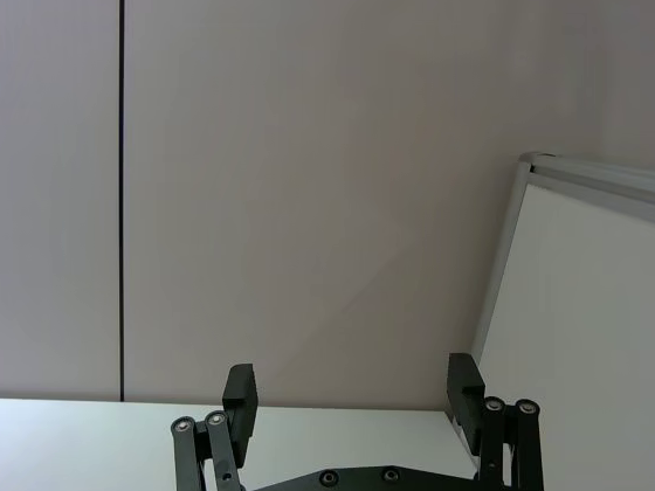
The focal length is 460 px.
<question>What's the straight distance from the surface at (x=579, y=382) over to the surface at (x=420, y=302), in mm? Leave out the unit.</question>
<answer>218</answer>
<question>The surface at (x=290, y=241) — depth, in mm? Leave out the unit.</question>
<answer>530</answer>
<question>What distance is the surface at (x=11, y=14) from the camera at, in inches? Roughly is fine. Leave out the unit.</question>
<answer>17</answer>
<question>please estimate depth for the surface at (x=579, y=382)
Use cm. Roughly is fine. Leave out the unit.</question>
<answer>38</answer>
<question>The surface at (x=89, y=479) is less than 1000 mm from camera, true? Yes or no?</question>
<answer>Yes</answer>
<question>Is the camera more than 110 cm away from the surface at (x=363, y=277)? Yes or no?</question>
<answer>No</answer>
